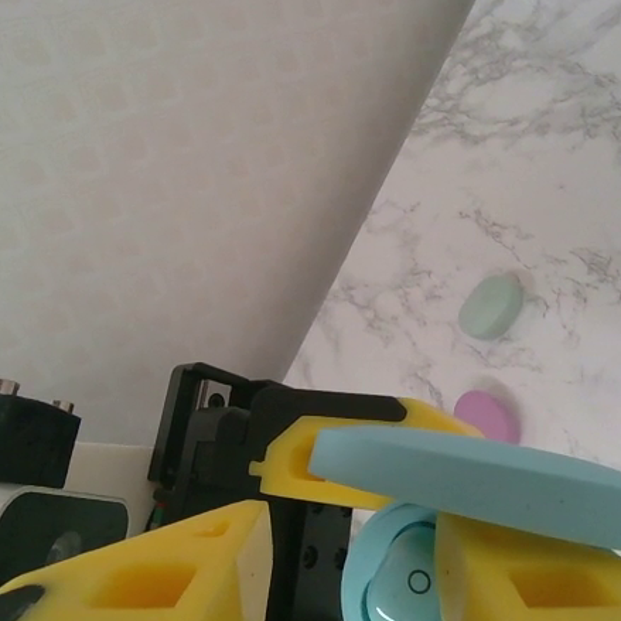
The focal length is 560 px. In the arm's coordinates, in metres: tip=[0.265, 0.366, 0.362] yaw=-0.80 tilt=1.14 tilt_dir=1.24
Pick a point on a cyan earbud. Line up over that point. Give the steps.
Cyan earbud: at (402, 594)
Going straight down, the gripper lands at: (428, 530)
Offset right in the picture ≈ -0.009 m
Offset up in the picture ≈ -0.011 m
Picture right, in the arm's axes = (cos(yaw), sin(yaw)) = (cos(-0.80), sin(-0.80)) = (0.697, -0.717)
Picture up, in the arm's axes = (-sin(yaw), cos(yaw)) = (0.717, 0.697)
Move = offset right × picture right + offset up × picture up = -0.009 × (0.697, -0.717) + (-0.011) × (0.717, 0.697) = (-0.014, -0.001) m
New position = tip + move = (0.265, 0.366) + (-0.014, -0.001) = (0.251, 0.365) m
Length of the move = √((-0.014)² + (-0.001)²) = 0.014 m
Lined up before the move (within 0.02 m)? 0.014 < 0.02, so yes
